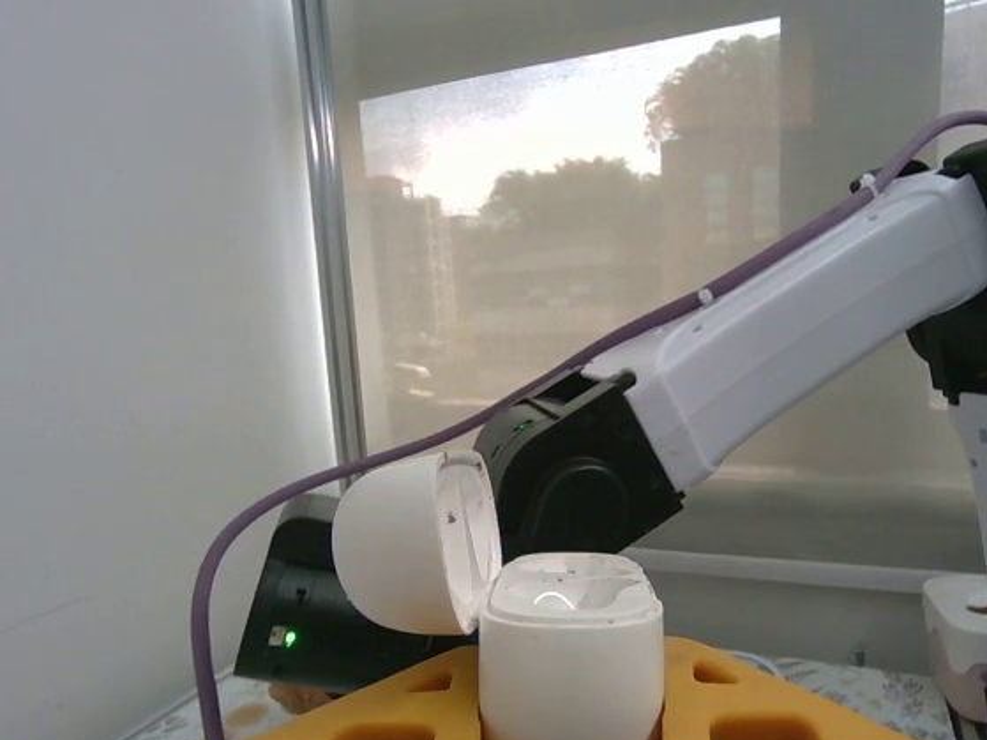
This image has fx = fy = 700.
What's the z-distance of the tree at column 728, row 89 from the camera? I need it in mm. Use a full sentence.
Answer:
The tree at column 728, row 89 lies at roughly 759 mm from the camera.
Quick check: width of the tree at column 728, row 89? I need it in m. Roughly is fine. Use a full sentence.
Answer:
Edge to edge, the tree at column 728, row 89 spans 0.08 m.
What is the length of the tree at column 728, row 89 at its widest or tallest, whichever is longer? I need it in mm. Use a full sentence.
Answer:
The longest side of the tree at column 728, row 89 is approximately 142 mm.
